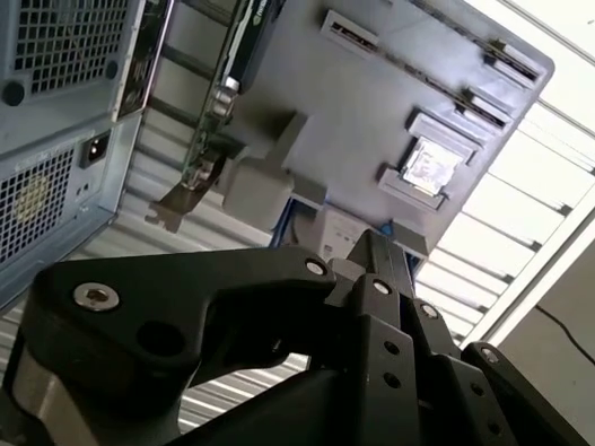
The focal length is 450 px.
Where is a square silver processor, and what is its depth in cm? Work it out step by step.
Location: (430, 168)
Edge pixels: (419, 189), (443, 145)
Span in pixels = sqrt((443 - 419)^2 + (189 - 145)^2) = 50 px
Real span ≈ 3.7 cm
Depth = focal length * real span / span in pixels = 450 * 3.7 / 50 = 33.3 cm
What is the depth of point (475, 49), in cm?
30.5
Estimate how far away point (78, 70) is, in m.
0.23
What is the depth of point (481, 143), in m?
0.34
